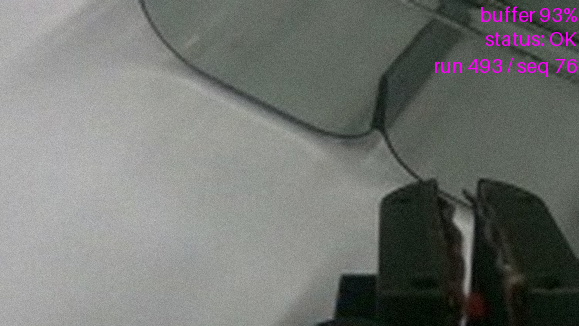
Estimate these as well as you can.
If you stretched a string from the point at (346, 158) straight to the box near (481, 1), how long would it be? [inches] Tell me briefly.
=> Approximately 2.1 in.
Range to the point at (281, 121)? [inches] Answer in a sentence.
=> The depth is 6.0 in.
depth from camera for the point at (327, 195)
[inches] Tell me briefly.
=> Approximately 5.5 in.
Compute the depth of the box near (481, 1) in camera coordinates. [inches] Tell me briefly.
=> 3.9 in.
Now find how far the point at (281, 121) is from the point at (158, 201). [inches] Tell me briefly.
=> Around 1.3 in, point to point.
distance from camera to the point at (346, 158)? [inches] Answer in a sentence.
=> Its depth is about 5.7 in.
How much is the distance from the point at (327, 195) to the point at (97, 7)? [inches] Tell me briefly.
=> Just about 3.1 in.
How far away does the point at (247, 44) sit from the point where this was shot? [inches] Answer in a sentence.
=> It's roughly 5.5 in from the lens.
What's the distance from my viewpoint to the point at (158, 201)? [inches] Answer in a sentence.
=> I'd estimate 5.4 in.
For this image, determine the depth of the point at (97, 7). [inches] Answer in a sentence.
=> It's 6.9 in away.
